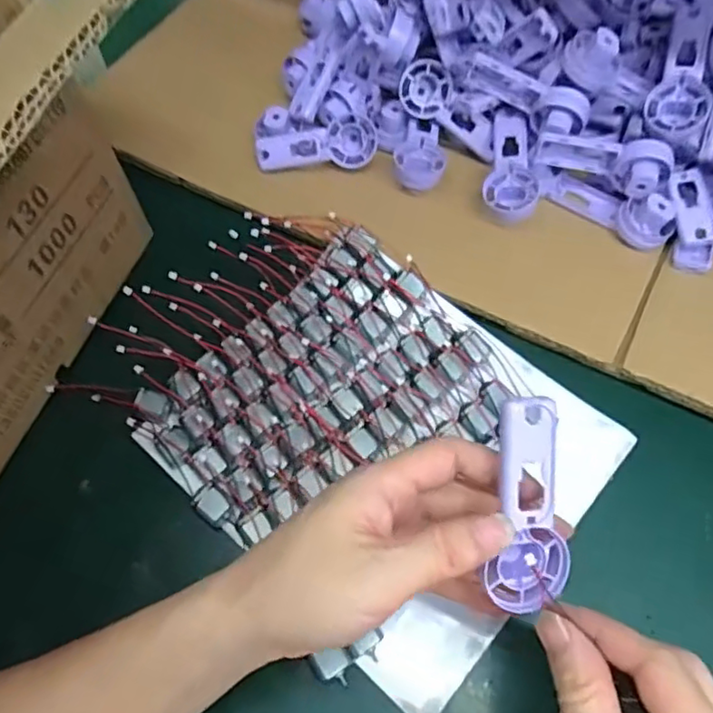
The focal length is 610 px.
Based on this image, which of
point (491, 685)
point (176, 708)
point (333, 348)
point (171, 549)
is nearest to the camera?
point (176, 708)

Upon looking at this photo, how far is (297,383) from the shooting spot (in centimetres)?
39.4

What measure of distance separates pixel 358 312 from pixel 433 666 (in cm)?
22.0

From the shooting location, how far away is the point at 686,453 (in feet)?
1.236

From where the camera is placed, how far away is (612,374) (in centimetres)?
39.5

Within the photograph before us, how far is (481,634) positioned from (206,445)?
19.2 cm

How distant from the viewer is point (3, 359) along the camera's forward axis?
35.8 cm

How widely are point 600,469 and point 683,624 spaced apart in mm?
92

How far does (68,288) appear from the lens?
395mm

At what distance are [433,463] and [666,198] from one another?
0.284 metres

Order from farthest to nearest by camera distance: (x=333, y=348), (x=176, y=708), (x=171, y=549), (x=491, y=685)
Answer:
1. (x=333, y=348)
2. (x=171, y=549)
3. (x=491, y=685)
4. (x=176, y=708)

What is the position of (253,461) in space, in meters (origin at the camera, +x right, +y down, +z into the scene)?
(-0.062, 0.064, 0.367)

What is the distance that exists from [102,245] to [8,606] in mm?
233

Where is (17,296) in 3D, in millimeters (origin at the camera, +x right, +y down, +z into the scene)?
(-198, -35, 354)

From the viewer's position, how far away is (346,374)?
15.56 inches

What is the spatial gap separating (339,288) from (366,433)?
0.108 m

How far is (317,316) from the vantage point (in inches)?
16.41

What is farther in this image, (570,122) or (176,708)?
(570,122)

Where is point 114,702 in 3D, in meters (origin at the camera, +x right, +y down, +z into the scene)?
(-0.103, 0.148, 0.259)

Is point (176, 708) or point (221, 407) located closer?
point (176, 708)

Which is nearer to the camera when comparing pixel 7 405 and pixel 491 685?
pixel 491 685

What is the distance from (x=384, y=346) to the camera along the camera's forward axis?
404 mm

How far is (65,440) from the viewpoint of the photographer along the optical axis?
395 mm
